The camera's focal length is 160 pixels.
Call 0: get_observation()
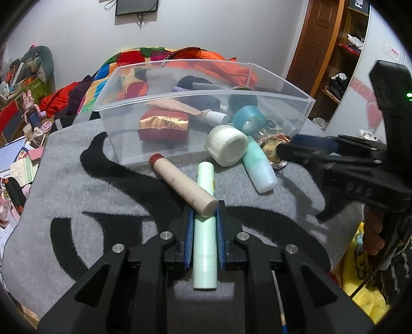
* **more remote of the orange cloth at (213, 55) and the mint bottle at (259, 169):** The orange cloth
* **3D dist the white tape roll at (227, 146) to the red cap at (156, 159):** 6.8 centimetres
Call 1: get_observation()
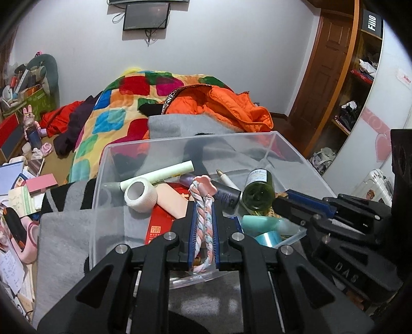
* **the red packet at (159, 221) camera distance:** 16.6 centimetres
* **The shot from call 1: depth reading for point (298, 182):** 20.6 centimetres
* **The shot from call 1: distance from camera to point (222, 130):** 41.5 centimetres
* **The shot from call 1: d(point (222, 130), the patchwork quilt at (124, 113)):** 39.7 centimetres
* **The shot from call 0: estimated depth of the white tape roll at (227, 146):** 14.7 centimetres
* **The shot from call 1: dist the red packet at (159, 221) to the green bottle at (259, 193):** 12.0 centimetres
